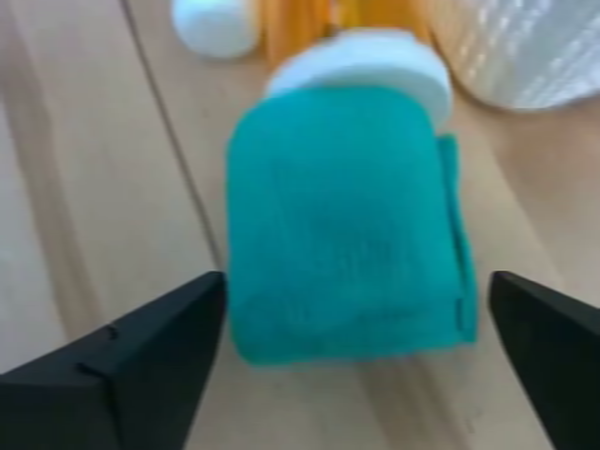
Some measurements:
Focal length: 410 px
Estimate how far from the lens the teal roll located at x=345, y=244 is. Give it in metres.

0.082 metres

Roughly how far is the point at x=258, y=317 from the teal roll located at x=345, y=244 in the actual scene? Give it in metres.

0.023 metres

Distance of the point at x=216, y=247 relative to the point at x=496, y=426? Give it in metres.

0.098 metres

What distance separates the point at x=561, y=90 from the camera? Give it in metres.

0.105 metres

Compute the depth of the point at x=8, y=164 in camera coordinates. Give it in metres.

0.145 metres

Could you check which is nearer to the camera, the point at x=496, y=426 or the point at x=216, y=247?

the point at x=496, y=426

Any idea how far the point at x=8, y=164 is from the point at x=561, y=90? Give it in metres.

0.172 metres

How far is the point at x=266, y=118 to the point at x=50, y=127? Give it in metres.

0.098 metres

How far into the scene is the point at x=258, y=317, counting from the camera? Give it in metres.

0.084 metres

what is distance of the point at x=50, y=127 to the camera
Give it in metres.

0.147 metres

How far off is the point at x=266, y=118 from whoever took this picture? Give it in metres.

0.089 metres

